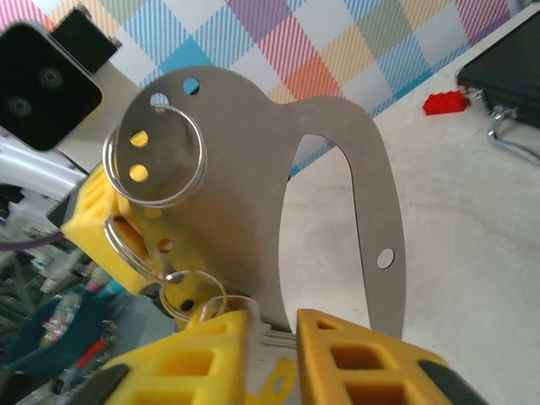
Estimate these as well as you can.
Ranking the spot at (143, 166) and the spot at (147, 67) by depth, the farther comes out as the spot at (147, 67).
Between the spot at (96, 311) and the spot at (425, 121), the one that comes first in depth is the spot at (425, 121).
Relative to the camera, the spot at (76, 289) sits at a depth of 82 centimeters.
The nearer to the camera, of the spot at (153, 207) and the spot at (456, 307), is the spot at (153, 207).
